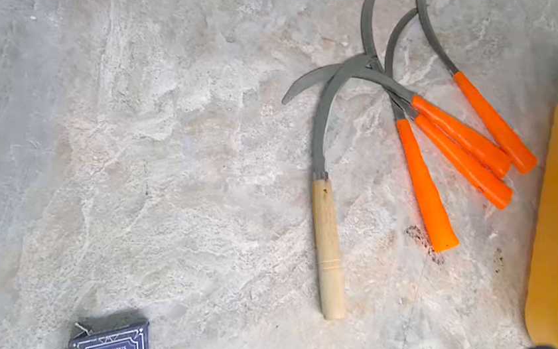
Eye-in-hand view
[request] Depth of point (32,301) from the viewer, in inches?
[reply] ~15.9 in
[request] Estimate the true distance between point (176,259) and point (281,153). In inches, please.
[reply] ~5.6 in
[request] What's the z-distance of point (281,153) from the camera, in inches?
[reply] ~18.9 in
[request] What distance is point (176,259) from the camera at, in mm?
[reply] ~438 mm
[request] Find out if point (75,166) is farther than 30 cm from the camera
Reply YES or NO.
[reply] YES
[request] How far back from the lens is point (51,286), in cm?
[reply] ~40.9 cm
